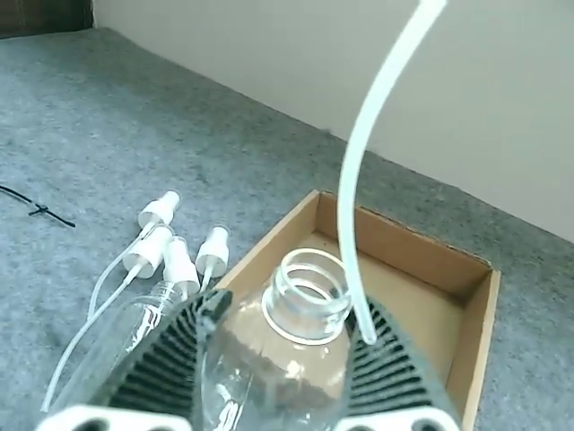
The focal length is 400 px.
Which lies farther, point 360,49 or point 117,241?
point 360,49

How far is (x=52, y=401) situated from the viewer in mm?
214

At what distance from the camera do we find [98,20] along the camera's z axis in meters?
0.669

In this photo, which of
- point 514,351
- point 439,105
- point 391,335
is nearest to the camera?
point 391,335

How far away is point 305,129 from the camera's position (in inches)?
20.20

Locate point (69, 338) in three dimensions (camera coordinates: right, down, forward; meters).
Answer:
(-0.136, 0.074, 0.243)

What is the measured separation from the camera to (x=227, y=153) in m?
0.438

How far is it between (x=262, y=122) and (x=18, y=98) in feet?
0.905

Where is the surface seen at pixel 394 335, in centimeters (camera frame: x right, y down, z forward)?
(2.3, 2.9, 9.8)

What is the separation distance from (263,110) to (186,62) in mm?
162

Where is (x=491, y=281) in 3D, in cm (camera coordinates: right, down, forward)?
(13.6, 4.6, 28.4)

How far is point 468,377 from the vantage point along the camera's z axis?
22.7 cm

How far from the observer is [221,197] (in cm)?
37.5

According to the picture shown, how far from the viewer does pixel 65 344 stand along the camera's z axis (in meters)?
0.240

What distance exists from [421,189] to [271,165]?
16.8 centimetres

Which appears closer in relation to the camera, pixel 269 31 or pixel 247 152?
pixel 247 152

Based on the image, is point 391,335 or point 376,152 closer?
point 391,335

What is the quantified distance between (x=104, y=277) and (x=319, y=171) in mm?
246

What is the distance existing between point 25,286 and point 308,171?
27.3cm

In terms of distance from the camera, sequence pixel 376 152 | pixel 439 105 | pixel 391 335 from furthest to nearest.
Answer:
pixel 376 152
pixel 439 105
pixel 391 335

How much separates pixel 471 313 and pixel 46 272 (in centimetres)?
29.7

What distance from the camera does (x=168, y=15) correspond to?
0.583 meters

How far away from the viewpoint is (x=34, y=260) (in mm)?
283
